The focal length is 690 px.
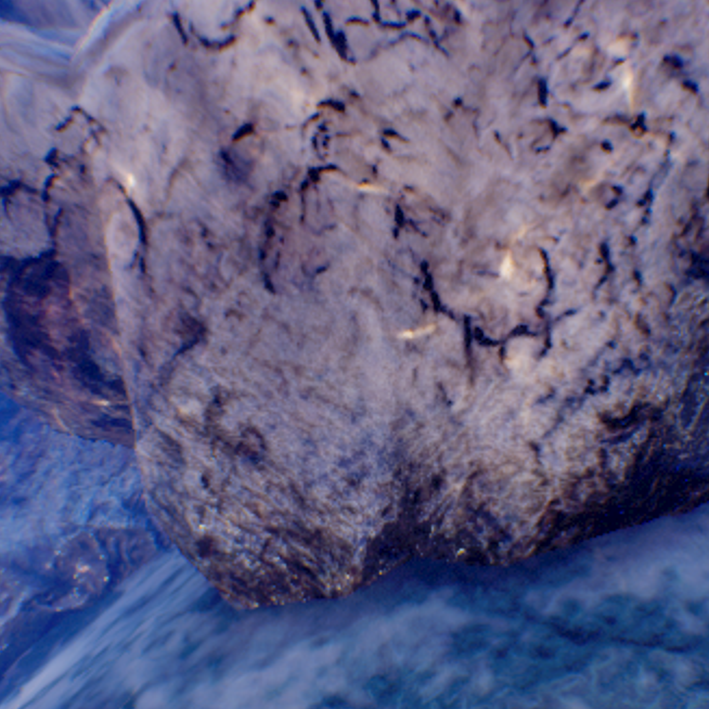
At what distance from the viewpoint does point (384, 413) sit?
2877mm

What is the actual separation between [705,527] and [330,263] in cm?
195

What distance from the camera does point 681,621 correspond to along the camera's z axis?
2437mm

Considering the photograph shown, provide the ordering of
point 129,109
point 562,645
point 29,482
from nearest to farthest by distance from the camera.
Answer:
point 562,645 < point 129,109 < point 29,482

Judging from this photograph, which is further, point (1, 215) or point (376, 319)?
point (1, 215)

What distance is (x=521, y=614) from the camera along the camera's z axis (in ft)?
8.53

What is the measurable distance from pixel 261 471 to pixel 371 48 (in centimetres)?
182

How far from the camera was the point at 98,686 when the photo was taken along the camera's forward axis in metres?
3.32

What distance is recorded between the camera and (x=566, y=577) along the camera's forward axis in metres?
2.71

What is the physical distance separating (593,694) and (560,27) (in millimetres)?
2548

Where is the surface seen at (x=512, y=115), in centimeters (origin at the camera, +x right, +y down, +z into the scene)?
(66, -96, 295)

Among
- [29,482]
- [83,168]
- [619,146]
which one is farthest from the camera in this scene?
[29,482]

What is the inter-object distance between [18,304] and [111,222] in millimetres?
1112

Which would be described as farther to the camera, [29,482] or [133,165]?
[29,482]

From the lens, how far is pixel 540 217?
2.77 meters

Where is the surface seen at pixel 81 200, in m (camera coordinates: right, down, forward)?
(-1.37, -0.75, 3.70)

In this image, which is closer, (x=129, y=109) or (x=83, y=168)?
(x=129, y=109)

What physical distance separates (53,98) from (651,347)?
2.91m

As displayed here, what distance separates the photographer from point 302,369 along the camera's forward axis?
9.84 ft

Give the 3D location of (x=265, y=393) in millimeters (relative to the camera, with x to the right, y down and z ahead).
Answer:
(-382, 188, 3061)

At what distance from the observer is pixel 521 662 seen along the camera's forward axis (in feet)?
7.90

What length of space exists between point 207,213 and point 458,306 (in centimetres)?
116

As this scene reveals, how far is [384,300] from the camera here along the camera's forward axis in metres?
2.90
